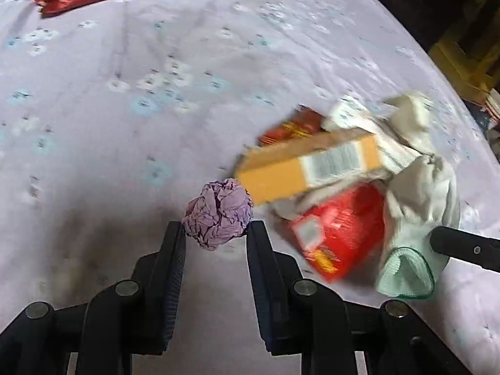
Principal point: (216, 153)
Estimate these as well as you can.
**camera frame is x right, y down, z forward. where is the white glove, in meters?**
(0.133, 0.030, 0.161)

**Taking the camera as the origin, where is the red packet? Express it as x, y, z in meters along x right, y down, z forward.**
(0.100, 0.066, 0.211)

**Estimate the camera-relative 3D coordinates of the crumpled purple paper ball. Units: meters. Axes: x right, y down, z forward.**
(0.001, 0.027, 0.116)

